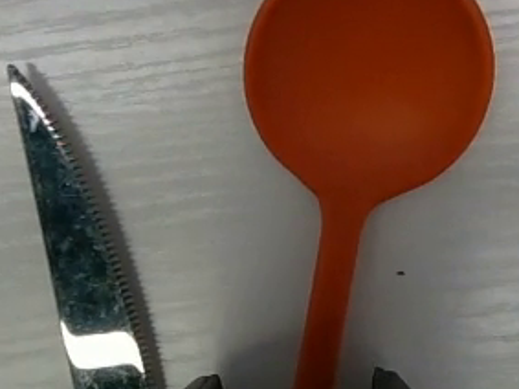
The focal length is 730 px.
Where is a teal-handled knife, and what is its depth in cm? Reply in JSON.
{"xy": [109, 338], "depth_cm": 15.0}
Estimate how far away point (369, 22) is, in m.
0.12
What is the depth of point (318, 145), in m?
0.13
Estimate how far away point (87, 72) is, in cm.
13.6
